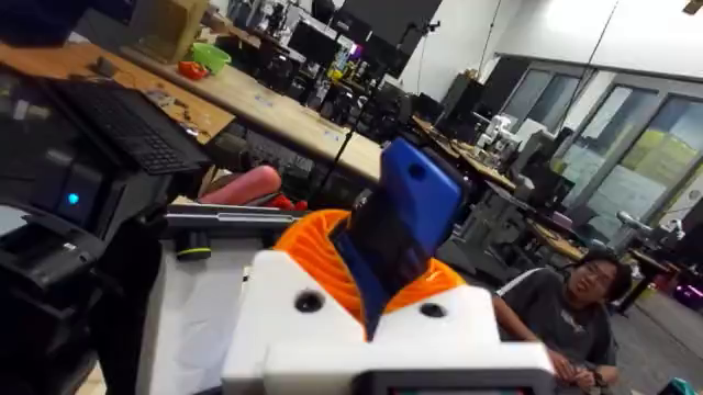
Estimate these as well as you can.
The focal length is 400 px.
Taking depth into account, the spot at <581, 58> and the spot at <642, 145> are 163.8 centimeters apart.
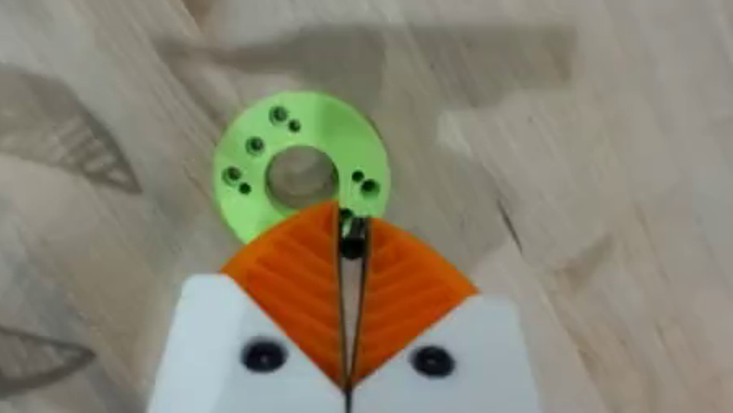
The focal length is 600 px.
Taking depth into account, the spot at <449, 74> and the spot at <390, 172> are 6.0 centimeters apart.
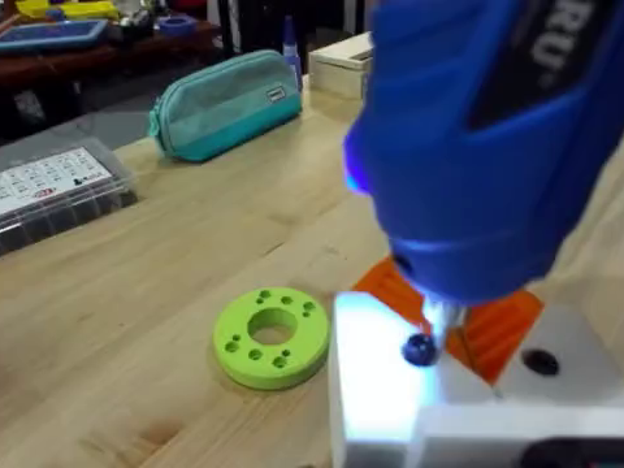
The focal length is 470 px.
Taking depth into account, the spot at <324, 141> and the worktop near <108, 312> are 37.2 centimeters apart.
